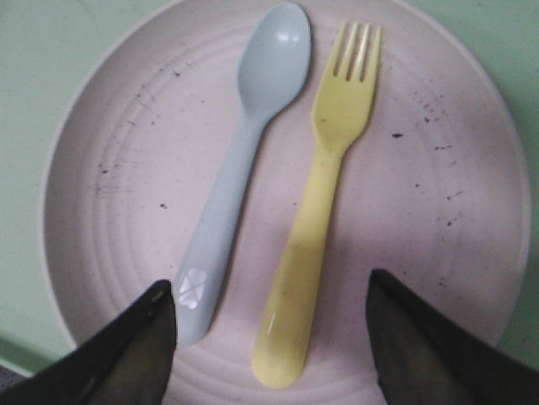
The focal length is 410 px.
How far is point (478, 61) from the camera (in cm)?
18.5
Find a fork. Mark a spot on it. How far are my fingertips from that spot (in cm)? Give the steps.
Where the fingertips would meet: at (277, 306), depth ≈ 11.7 cm
Fork: at (324, 210), depth ≈ 18.0 cm
Forward = object depth − fingertip depth = 18.0 − 11.7 = 6.3 cm
Right of the fingertips ≈ 2.2 cm
Down from the fingertips ≈ -2.4 cm
Total distance = √(forward² + right² + down²) = √(6.3² + 2.2² + (-2.4)²) = 7.1 cm
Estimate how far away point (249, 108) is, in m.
0.191
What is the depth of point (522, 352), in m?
0.168
